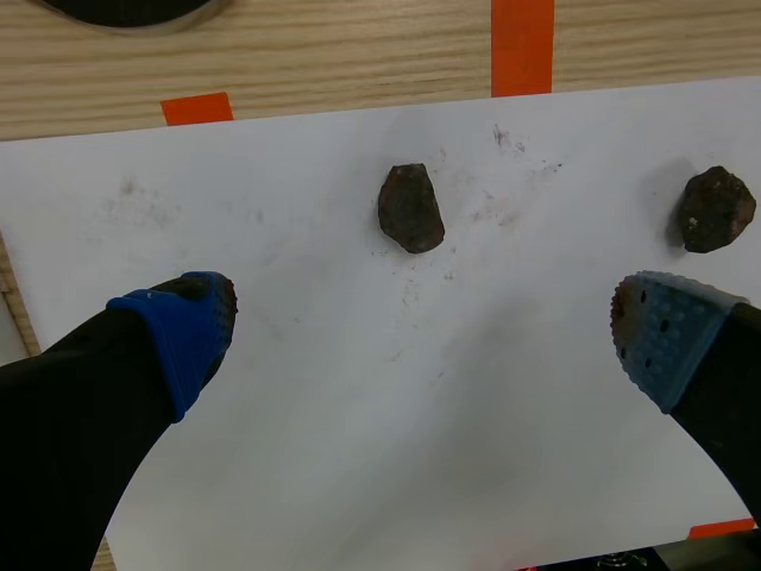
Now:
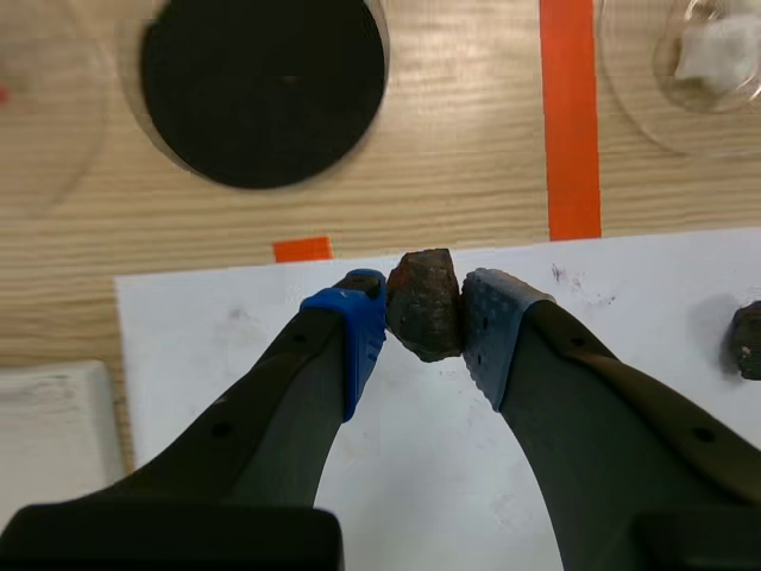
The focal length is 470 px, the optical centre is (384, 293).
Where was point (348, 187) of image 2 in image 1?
[247, 26]
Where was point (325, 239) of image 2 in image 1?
[223, 96]
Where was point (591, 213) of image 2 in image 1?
[541, 61]
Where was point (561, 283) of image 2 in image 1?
[503, 148]
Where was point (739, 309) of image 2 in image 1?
[693, 177]
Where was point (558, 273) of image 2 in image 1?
[500, 135]
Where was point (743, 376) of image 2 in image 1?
[687, 248]
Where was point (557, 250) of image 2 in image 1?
[499, 108]
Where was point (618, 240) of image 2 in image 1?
[571, 96]
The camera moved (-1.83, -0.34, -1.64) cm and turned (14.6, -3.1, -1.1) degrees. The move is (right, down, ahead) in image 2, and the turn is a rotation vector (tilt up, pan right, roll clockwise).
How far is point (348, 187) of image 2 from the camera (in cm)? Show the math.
Same point in image 1: (247, 26)
Lens distortion: small
With the camera's turn undone = (247, 26) rotated by (-14.6, 3.1, 1.1) degrees = (290, 167)
Parallax in x = 290 − 348 = -58 px
Pixels from centre = 290 − 384 = -94 px
Depth = (focal length × move right − pixels from centre × move ahead) / parallax = (470 × (-1.83) − (-94) × (-1.64)) / (-58) = (-860.1 − 154.16) / (-58) = -1014.26 / (-58) = 17.5 cm
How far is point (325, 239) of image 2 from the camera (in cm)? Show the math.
Same point in image 1: (223, 96)
Lens distortion: small
With the camera's turn undone = (223, 96) rotated by (-14.6, 3.1, 1.1) degrees = (263, 225)
Parallax in x = 263 − 325 = -62 px
Pixels from centre = 263 − 384 = -121 px
Depth = (focal length × move right − pixels from centre × move ahead) / parallax = (470 × (-1.83) − (-121) × (-1.64)) / (-62) = (-860.1 − 198.44) / (-62) = -1058.54 / (-62) = 17.1 cm
